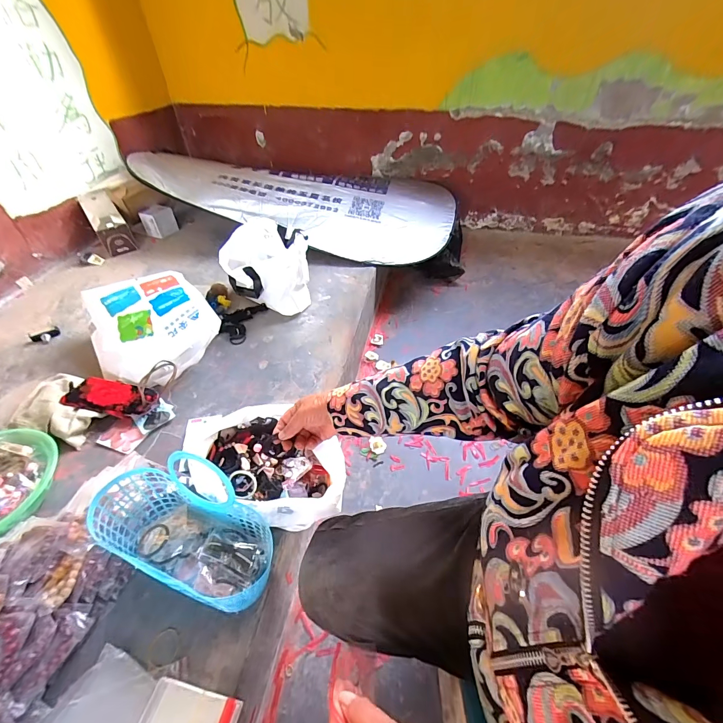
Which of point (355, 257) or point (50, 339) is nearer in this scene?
point (50, 339)

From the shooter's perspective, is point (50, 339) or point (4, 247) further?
point (4, 247)

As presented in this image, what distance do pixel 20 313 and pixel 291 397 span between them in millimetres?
1024

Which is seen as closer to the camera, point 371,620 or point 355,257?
point 371,620

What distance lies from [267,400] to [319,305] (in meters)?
0.401

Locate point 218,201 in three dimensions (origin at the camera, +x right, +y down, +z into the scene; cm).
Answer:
(-57.9, -65.1, 141.4)

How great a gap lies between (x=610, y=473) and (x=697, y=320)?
0.089 m

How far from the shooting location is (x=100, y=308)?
0.927 meters

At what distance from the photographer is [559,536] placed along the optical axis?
0.694 feet

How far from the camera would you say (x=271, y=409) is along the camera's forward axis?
2.265ft

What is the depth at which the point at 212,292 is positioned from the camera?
3.844ft

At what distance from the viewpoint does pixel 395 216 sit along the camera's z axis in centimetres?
154.7

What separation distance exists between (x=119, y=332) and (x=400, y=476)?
824mm

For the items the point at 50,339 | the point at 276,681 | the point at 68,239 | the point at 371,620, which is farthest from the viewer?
the point at 68,239

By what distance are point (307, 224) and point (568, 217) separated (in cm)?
137.9

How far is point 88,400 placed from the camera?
0.801 metres

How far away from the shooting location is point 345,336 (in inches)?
41.21

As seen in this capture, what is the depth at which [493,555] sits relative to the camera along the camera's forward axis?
25.8cm

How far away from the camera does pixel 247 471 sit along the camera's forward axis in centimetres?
64.5

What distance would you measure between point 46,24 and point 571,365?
2120mm

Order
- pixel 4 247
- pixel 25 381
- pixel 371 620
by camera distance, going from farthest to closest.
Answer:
1. pixel 4 247
2. pixel 25 381
3. pixel 371 620

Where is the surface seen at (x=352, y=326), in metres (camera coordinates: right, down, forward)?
(-0.027, -0.108, 1.083)

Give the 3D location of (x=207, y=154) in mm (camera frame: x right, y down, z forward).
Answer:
(-927, -1251, 2099)
